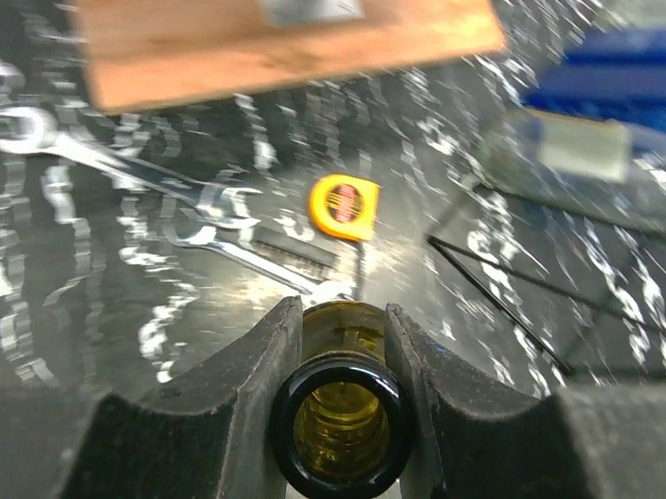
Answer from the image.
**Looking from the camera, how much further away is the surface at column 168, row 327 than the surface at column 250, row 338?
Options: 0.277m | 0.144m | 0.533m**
0.277m

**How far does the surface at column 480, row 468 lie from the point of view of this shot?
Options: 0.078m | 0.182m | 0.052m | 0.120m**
0.052m

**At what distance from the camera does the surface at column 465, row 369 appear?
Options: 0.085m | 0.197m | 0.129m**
0.085m

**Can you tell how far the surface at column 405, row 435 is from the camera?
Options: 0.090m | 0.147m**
0.090m

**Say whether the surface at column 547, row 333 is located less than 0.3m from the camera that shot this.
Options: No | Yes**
No

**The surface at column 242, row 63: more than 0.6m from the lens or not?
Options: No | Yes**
No

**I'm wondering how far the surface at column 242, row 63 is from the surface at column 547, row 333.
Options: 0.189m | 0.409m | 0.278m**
0.409m

